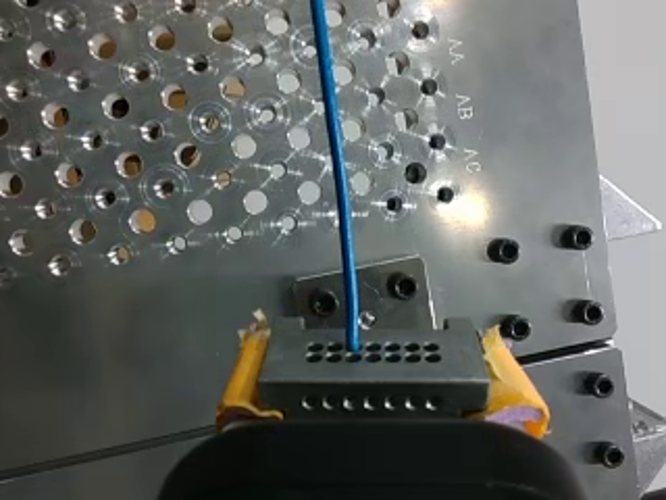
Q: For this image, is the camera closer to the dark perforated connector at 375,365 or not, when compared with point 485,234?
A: Yes
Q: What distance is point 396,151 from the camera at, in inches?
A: 9.1
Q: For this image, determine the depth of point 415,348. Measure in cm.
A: 11.9
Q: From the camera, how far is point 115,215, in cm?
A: 22.4
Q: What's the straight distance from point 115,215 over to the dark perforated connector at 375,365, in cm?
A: 14.4
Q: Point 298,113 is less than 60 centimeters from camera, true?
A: Yes
